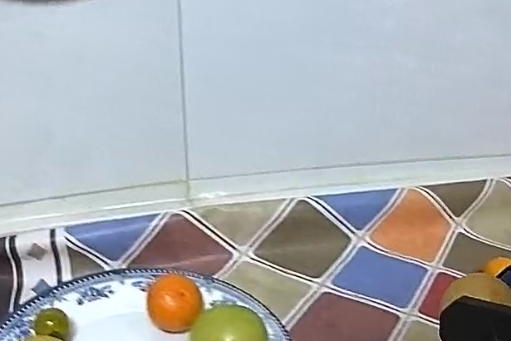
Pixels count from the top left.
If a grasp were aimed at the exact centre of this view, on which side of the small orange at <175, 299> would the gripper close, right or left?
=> right
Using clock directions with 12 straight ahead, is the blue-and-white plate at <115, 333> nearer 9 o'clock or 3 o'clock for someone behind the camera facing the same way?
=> 9 o'clock
